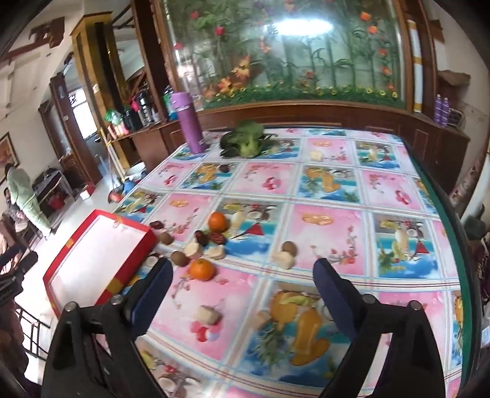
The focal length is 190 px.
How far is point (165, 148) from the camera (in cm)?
150.0
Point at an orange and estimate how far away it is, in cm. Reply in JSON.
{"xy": [201, 270], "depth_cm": 23.9}
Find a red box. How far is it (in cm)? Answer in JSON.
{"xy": [101, 257], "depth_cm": 29.6}
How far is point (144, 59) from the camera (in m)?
1.091
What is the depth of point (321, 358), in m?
0.139
